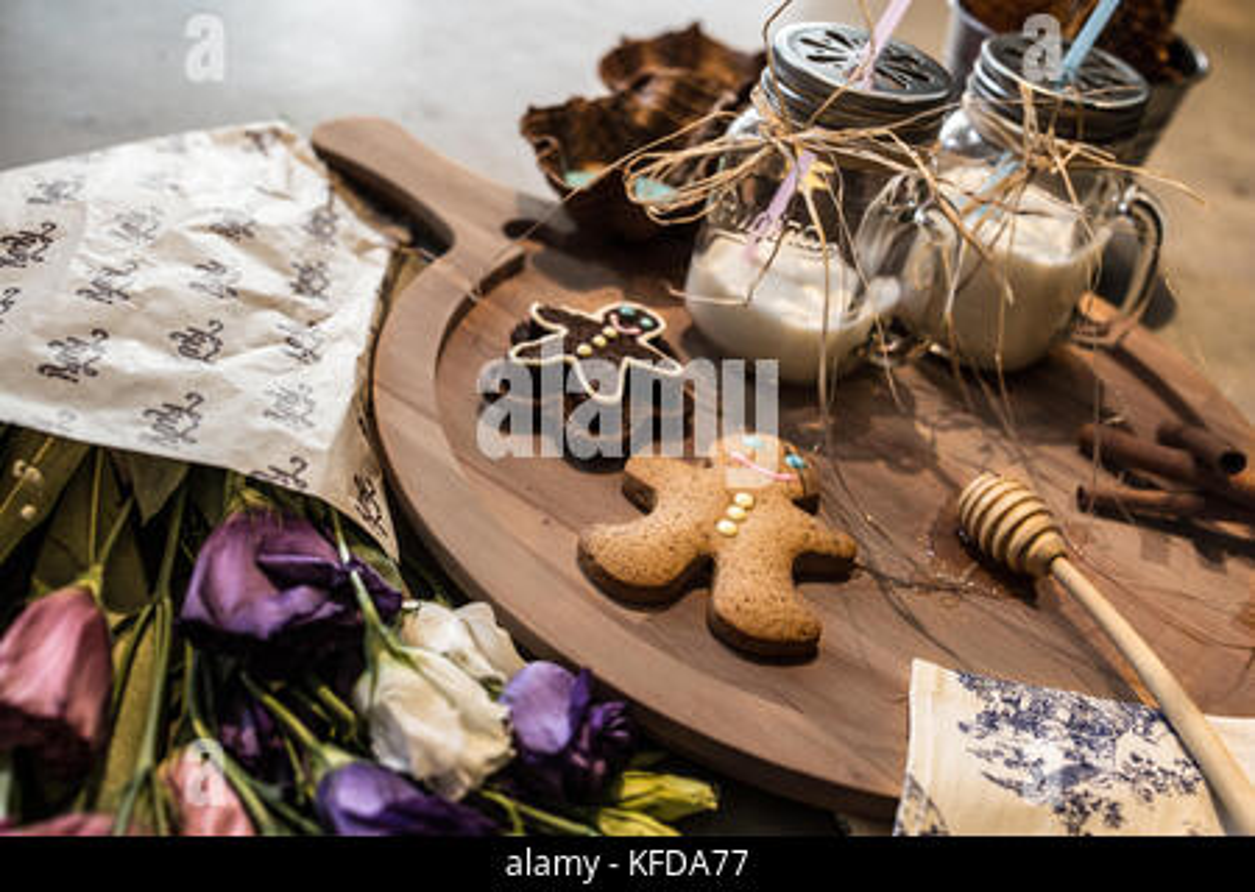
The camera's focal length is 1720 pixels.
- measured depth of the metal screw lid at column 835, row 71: 63.8 centimeters
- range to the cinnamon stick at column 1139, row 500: 67.8 centimeters
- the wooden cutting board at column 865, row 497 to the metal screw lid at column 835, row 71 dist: 16.2 centimeters
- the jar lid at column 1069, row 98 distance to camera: 66.1 centimeters
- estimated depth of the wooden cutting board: 66.5 centimeters
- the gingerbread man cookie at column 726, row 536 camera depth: 60.9 centimeters
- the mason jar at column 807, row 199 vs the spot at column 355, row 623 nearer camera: The spot at column 355, row 623
